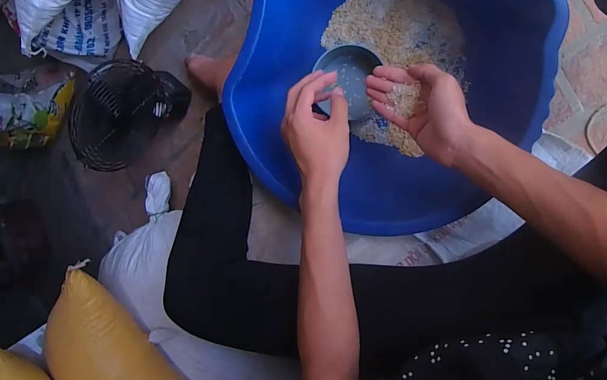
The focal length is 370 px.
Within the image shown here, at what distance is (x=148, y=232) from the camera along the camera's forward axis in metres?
0.74

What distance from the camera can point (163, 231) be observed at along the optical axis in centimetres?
73.2

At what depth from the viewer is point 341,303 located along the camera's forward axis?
1.398 feet

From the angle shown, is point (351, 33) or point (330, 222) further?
point (351, 33)

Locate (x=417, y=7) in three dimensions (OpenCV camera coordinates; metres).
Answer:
(0.179, -0.304, 0.539)

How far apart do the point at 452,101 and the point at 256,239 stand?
0.51 meters

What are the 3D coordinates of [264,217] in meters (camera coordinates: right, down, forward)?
(-0.079, 0.056, 0.746)

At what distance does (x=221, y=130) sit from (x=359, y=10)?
31.2 centimetres

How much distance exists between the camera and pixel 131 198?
3.288ft

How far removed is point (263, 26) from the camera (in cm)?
48.5

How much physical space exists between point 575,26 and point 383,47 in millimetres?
340

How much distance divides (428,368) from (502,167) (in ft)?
0.75

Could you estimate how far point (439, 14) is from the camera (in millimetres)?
531

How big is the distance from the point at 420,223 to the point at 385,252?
22.4 centimetres

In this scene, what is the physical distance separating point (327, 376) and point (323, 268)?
0.13 metres

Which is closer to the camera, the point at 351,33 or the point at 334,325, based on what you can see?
the point at 334,325

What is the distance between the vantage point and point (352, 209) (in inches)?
20.70

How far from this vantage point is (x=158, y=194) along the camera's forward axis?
772 millimetres

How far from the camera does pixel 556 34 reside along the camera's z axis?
324mm

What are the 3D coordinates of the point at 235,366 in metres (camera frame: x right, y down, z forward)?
(-0.159, 0.357, 0.691)
